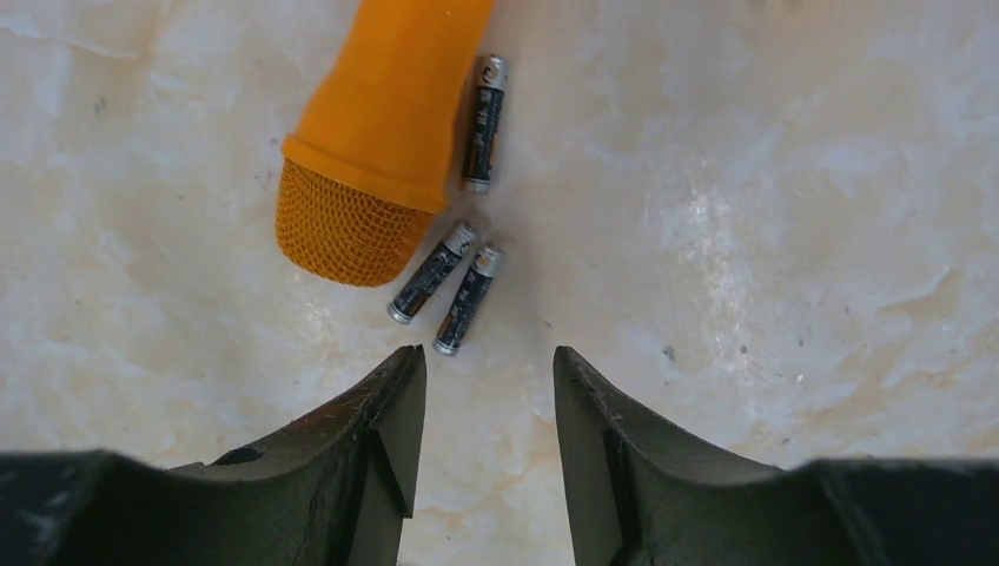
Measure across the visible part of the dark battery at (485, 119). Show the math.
True size: about 4.2 cm
Edge pixels: (476, 192), (493, 56)
Size in the image = sqrt((493 - 476)^2 + (192 - 56)^2) = 137 px
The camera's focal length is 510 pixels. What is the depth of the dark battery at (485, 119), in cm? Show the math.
Depth = focal length * true size / size in the image = 510 * 4.2 / 137 = 15.6 cm
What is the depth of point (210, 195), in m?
0.186
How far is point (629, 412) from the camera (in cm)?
9.5
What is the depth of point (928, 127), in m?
0.157
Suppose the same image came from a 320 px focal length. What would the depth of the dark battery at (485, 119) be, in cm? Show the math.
Depth = focal length * true size / size in the image = 320 * 4.2 / 137 = 9.8 cm
